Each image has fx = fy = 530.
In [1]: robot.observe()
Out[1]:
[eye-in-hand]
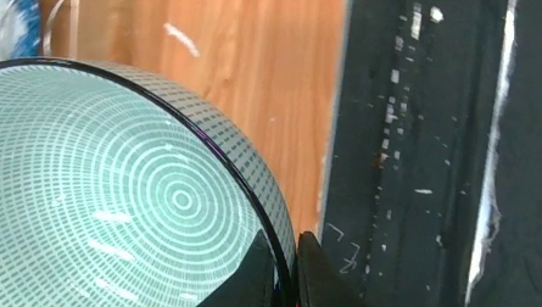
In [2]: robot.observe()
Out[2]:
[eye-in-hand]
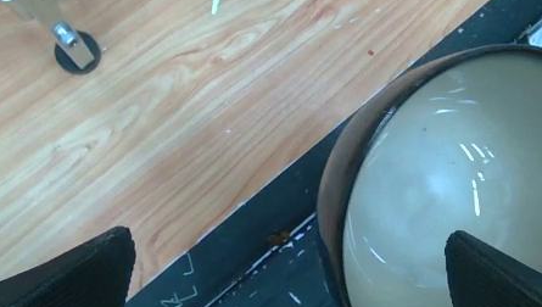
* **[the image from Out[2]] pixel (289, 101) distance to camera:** 12 in
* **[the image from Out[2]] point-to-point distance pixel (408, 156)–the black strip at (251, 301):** 6 in
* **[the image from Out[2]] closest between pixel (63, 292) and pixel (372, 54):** Pixel (63, 292)
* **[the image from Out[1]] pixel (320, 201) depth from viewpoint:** 13 in
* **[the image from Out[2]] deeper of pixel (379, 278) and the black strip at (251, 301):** The black strip at (251, 301)
